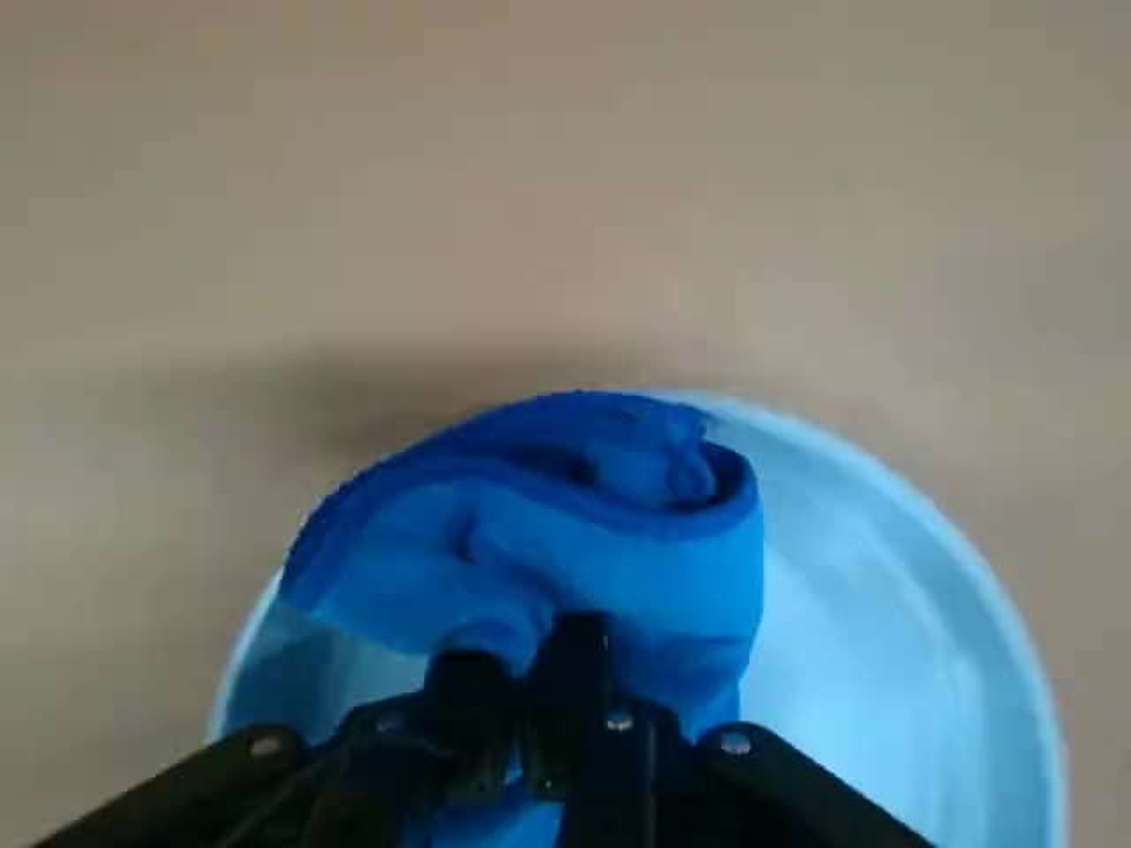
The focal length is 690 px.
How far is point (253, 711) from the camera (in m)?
0.163
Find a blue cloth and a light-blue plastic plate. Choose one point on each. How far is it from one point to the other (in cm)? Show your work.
Blue cloth: pixel (552, 504), depth ≈ 13.9 cm
Light-blue plastic plate: pixel (896, 670), depth ≈ 17.1 cm
Gap across the image ≈ 9.7 cm
Depth gap = 17.1 - 13.9 = 3.2 cm
Distance = √(gap across the image² + depth gap²) = √(9.7² + 3.2²) = 10.2 cm
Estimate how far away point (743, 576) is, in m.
0.142
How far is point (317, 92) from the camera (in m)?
0.177
